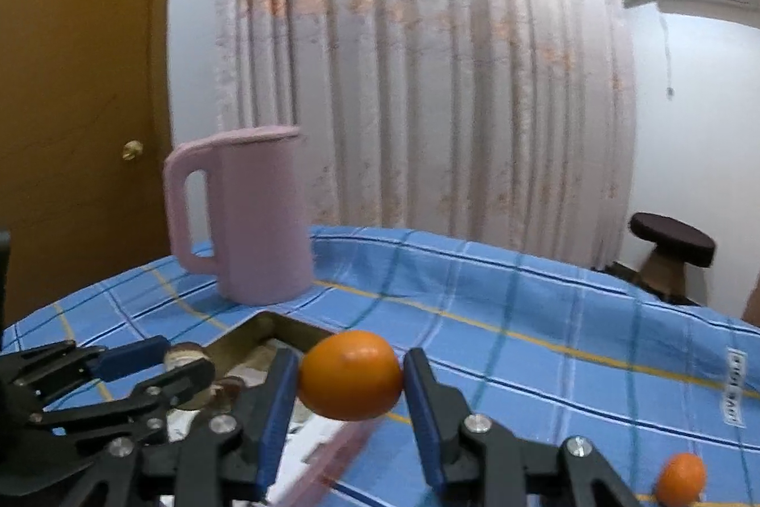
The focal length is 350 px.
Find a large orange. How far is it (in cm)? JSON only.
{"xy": [350, 378], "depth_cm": 10.9}
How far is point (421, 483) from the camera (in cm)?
20.0
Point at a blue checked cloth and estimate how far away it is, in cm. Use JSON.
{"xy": [558, 350], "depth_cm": 31.0}
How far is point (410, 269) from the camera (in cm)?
43.4
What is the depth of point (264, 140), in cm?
36.0
